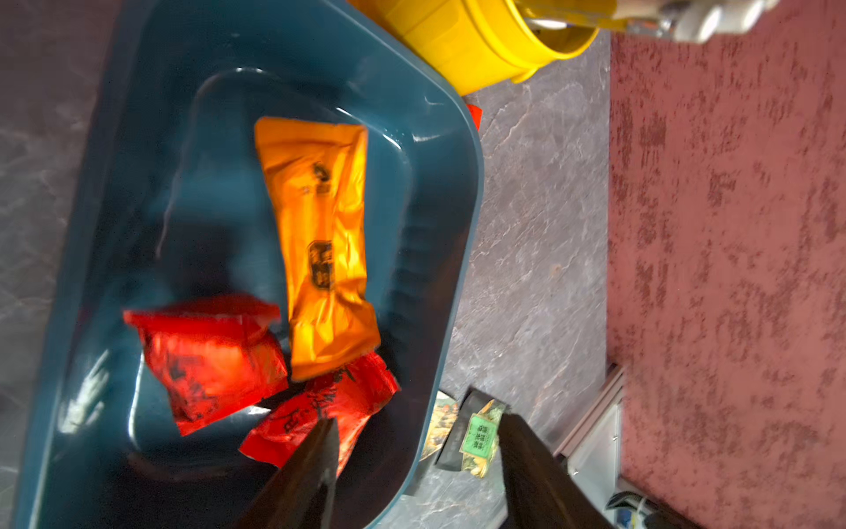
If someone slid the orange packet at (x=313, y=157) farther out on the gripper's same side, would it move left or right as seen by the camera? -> Left.
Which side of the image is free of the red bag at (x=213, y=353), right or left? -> Right.
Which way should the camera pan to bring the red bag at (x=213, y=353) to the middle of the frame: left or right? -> Left.
